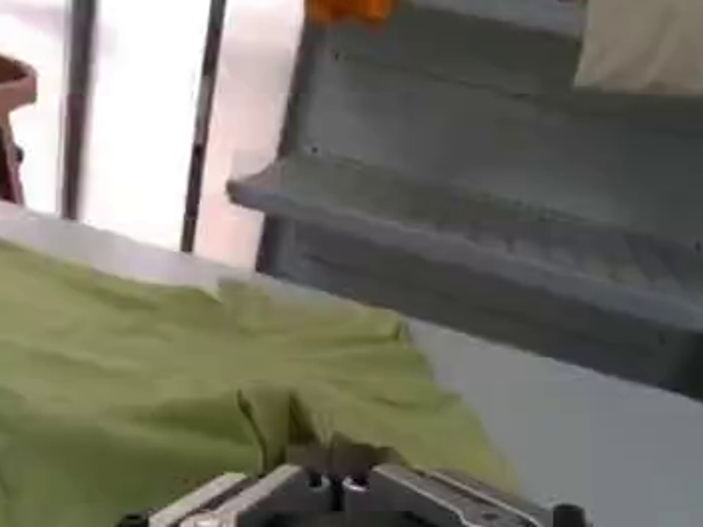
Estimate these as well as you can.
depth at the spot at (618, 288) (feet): 3.4
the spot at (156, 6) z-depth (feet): 5.6
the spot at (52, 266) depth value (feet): 1.6
